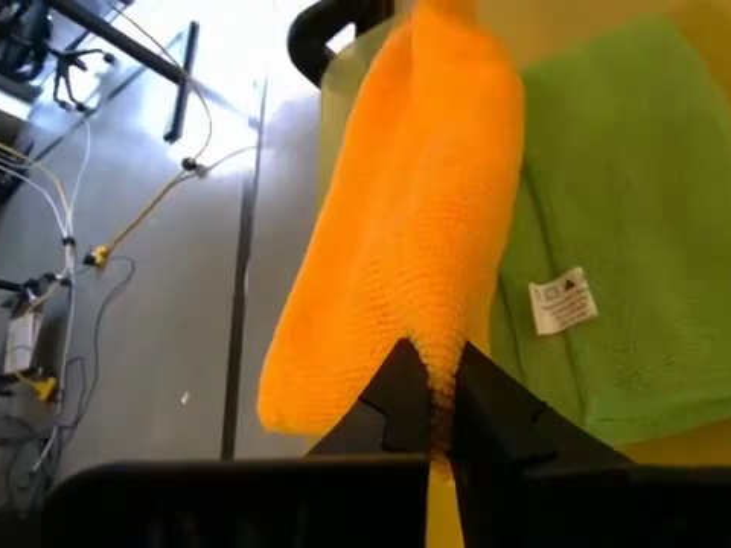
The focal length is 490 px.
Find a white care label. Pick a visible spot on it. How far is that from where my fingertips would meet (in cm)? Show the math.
Where the fingertips would meet: pixel (444, 365), depth ≈ 11.0 cm
White care label: pixel (562, 299), depth ≈ 18.5 cm
Forward = object depth − fingertip depth = 18.5 − 11.0 = 7.5 cm
Right of the fingertips ≈ 5.1 cm
Down from the fingertips ≈ -1.1 cm
Straight-line distance = √(forward² + right² + down²) = √(7.5² + 5.1² + (-1.1)²) = 9.1 cm
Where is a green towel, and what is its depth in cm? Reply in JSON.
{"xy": [721, 340], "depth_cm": 15.8}
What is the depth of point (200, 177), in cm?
221.4
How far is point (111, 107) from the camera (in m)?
3.08
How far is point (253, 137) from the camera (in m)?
2.08
